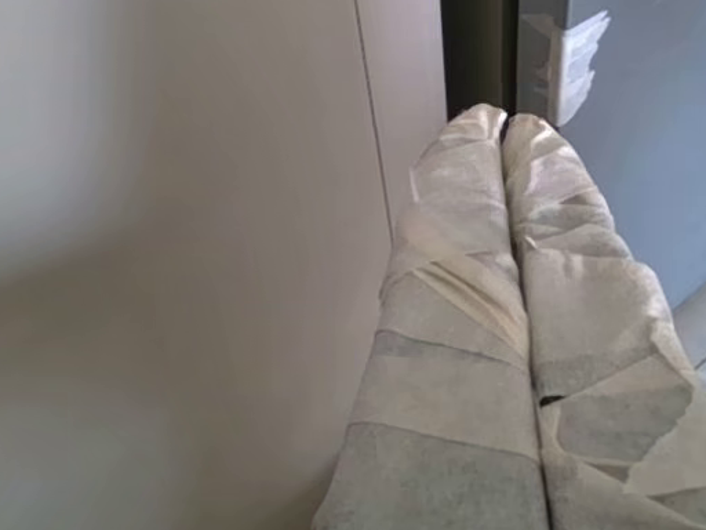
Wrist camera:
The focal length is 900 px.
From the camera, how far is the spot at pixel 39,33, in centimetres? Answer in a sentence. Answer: Along the camera's viewing axis, the spot at pixel 39,33 is 43.9 centimetres out.
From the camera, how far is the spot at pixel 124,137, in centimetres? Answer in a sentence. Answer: Along the camera's viewing axis, the spot at pixel 124,137 is 51.6 centimetres out.
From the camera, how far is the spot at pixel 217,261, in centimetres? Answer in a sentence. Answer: Along the camera's viewing axis, the spot at pixel 217,261 is 64.9 centimetres out.
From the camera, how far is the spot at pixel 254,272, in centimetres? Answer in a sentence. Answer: Along the camera's viewing axis, the spot at pixel 254,272 is 68.4 centimetres out.
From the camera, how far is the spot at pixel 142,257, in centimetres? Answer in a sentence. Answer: Along the camera's viewing axis, the spot at pixel 142,257 is 59.8 centimetres out.
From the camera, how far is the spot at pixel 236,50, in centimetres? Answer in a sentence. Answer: Along the camera's viewing axis, the spot at pixel 236,50 is 52.4 centimetres out.
